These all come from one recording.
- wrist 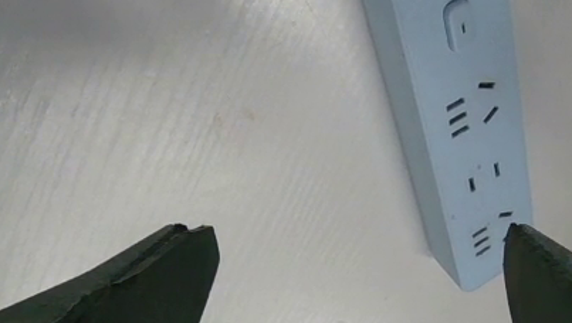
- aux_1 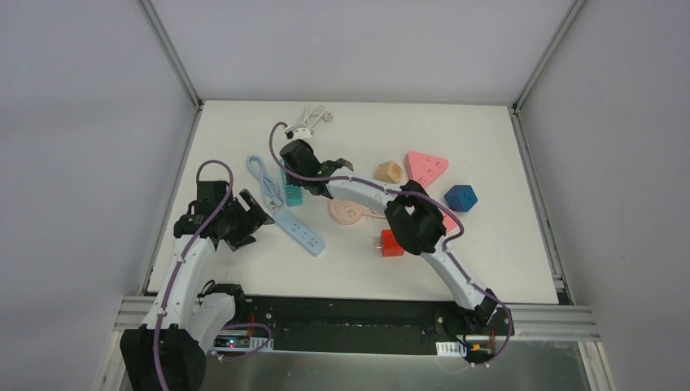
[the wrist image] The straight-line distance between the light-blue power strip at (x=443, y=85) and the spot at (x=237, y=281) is 4.4 inches.
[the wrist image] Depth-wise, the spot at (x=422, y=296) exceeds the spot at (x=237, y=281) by 1.8 inches.
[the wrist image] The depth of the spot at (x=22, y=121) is 7.5 inches.
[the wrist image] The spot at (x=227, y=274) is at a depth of 9.6 inches.
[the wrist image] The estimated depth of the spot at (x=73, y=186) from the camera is 8.1 inches.
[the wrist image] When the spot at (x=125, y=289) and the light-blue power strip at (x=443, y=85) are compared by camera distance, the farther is the light-blue power strip at (x=443, y=85).
